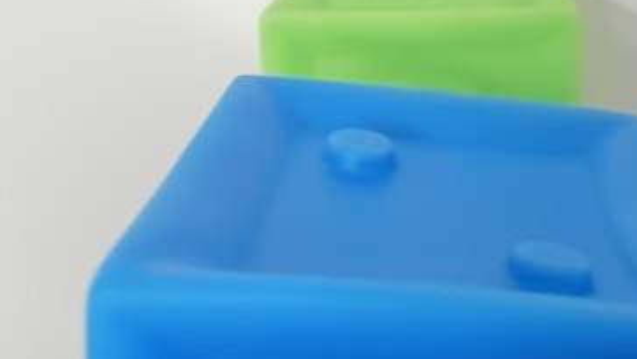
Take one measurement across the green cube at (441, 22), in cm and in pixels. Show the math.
Physical span ≈ 5.3 cm
Edges: (267, 8), (581, 34)
Apparent span = sqrt((581 - 267)^2 + (34 - 8)^2) = 315 px
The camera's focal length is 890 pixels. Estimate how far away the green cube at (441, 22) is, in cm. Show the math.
Distance from the camera = focal length * physical span / apparent span = 890 * 5.3 / 315 = 15.0 cm
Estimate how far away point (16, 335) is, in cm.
21.8
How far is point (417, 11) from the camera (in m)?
0.15
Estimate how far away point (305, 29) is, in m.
0.15
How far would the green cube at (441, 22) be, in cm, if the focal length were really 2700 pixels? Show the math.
Distance from the camera = focal length * physical span / apparent span = 2700 * 5.3 / 315 = 45.4 cm
